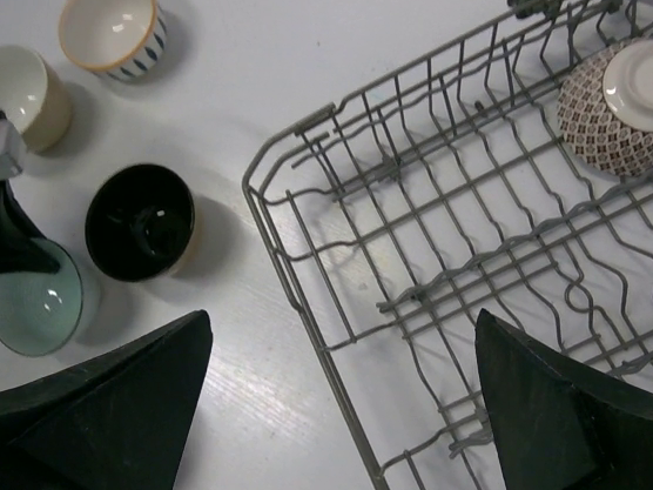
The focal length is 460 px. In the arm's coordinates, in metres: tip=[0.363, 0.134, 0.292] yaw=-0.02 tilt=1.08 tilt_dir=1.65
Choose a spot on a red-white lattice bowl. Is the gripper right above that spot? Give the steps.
Red-white lattice bowl: pixel (632, 105)
Where the gripper would land: (412, 345)
Error right in the picture ≈ 0.177 m
Error up in the picture ≈ 0.178 m
Picture right, in the arm's axes = (cos(yaw), sin(yaw)) = (cos(-0.02), sin(-0.02)) = (1.000, -0.020)
Picture up, in the arm's axes = (-sin(yaw), cos(yaw)) = (0.020, 1.000)
Move = error right × picture right + error up × picture up = 0.177 × (1.000, -0.020) + 0.178 × (0.020, 1.000) = (0.181, 0.174) m
New position = tip + move = (0.363, 0.134) + (0.181, 0.174) = (0.544, 0.308) m
Length of the move = √(0.181² + 0.174²) = 0.251 m
Lined up (within 0.02 m)? 0.251 ≥ 0.02, so no
